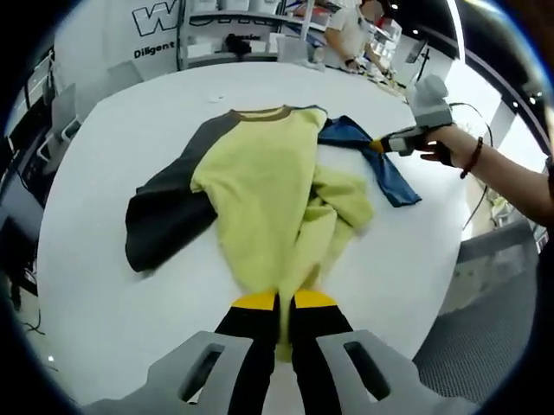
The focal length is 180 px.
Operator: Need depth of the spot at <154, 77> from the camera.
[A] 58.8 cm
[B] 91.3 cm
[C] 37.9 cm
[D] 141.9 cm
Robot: D
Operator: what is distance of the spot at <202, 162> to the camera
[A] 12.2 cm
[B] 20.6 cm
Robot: B
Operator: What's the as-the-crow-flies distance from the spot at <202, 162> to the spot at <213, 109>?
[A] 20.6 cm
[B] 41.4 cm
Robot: A
